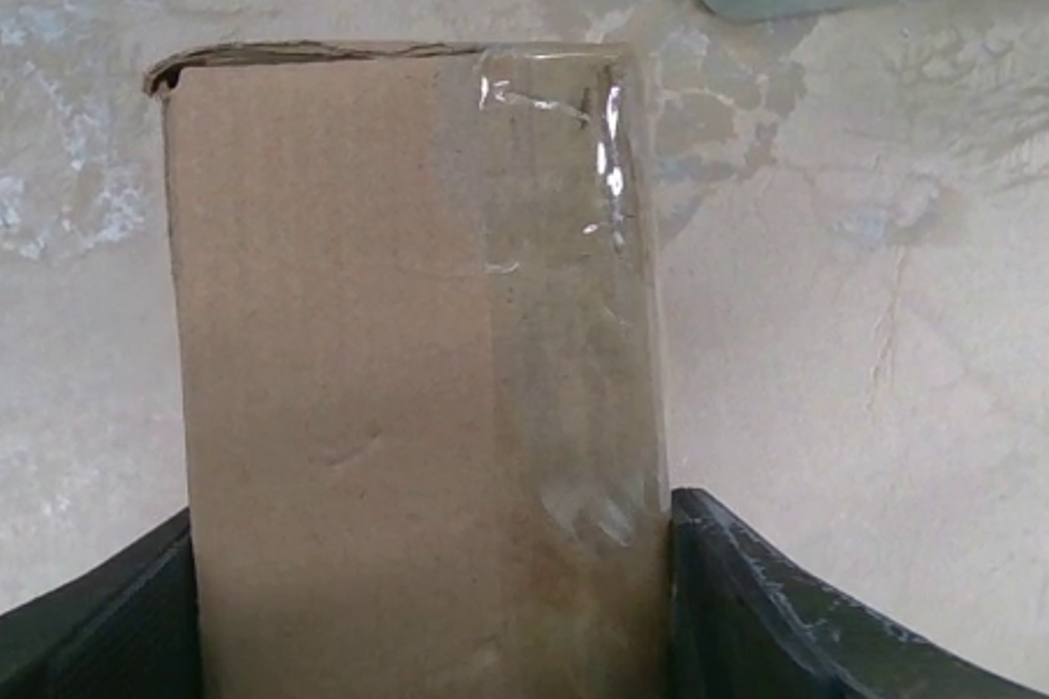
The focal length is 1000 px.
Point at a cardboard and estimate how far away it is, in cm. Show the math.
Position in the image: (413, 230)
Opposite edges: (190, 482), (662, 452)
Apparent size = sqrt((662 - 190)^2 + (482 - 452)^2) = 473 px
Real size ≈ 5.9 cm
Distance from the camera = focal length * real size / apparent size = 1000 * 5.9 / 473 = 12.5 cm
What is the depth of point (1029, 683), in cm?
35.6
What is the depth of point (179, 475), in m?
0.292
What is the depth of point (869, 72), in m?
0.346
